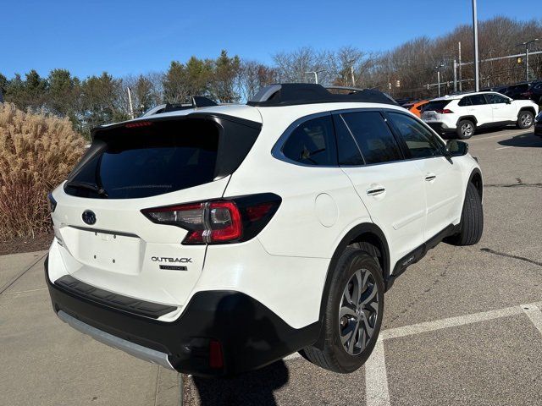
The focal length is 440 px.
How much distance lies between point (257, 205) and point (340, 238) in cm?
68

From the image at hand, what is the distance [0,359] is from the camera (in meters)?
3.33

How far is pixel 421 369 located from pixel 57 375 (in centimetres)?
249

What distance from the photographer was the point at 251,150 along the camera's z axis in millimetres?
2342

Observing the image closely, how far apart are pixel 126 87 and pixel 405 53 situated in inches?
2040

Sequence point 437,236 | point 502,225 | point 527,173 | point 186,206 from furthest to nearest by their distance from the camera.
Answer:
point 527,173, point 502,225, point 437,236, point 186,206

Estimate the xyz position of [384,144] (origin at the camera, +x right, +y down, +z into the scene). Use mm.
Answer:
(906, -472, 3535)

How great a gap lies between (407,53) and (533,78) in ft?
67.3

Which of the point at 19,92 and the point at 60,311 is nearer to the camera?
the point at 60,311

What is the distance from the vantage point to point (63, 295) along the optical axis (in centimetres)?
275

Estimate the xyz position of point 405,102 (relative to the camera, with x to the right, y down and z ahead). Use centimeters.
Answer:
(834, -623, 2741)

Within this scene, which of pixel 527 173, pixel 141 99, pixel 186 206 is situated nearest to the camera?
pixel 186 206

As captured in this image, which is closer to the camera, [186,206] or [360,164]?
[186,206]

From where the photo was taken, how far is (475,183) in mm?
5234

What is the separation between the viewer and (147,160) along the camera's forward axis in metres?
2.60

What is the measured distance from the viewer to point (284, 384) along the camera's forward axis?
2885 millimetres

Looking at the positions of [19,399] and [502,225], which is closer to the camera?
[19,399]

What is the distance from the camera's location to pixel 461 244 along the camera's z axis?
5.12m

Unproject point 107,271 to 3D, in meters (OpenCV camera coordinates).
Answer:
(-0.93, 0.39, 2.52)

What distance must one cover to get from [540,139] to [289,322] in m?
14.6

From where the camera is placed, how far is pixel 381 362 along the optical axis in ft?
9.94

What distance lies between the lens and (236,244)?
6.86 feet

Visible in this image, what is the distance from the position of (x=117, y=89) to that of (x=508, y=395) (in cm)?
3642
